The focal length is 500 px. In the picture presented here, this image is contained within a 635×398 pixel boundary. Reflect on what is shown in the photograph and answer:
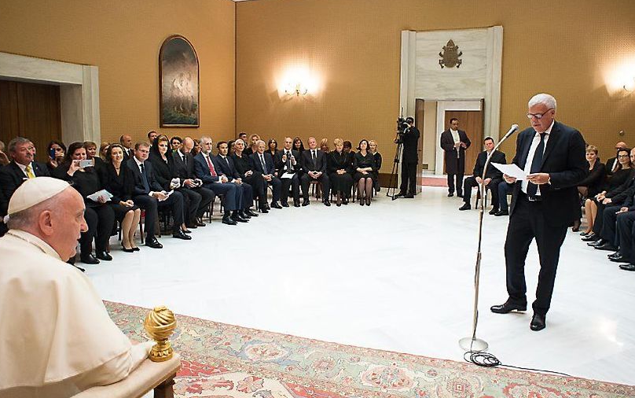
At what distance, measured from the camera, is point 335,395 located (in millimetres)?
3008

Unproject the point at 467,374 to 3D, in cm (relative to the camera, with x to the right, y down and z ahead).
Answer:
(100, 116, 327)

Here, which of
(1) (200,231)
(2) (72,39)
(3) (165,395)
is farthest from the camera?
(2) (72,39)

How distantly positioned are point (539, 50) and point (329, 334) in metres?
10.4

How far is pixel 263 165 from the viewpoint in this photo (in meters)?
10.6

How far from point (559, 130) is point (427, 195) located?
902 centimetres

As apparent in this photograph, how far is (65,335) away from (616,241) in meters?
7.22

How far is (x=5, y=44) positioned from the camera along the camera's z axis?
8.56 m

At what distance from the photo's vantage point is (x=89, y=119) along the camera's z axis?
33.3 feet

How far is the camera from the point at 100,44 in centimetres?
1030

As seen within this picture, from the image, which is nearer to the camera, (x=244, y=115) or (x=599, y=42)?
(x=599, y=42)

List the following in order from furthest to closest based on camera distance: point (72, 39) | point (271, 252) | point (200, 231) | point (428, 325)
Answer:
point (72, 39) → point (200, 231) → point (271, 252) → point (428, 325)

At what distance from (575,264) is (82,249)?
240 inches

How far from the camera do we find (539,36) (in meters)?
11.7

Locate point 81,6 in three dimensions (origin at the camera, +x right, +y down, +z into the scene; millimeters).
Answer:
(-4533, -3697, 9799)

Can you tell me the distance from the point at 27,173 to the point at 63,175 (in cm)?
59

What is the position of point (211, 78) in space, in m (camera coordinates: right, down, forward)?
(-2.86, -3.28, 13.69)

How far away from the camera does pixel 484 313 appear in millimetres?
4492

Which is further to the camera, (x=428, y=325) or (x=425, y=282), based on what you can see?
(x=425, y=282)

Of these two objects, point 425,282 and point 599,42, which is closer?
point 425,282

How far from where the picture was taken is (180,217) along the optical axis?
768cm

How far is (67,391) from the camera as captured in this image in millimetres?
1592

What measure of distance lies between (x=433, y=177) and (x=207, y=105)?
8.59m
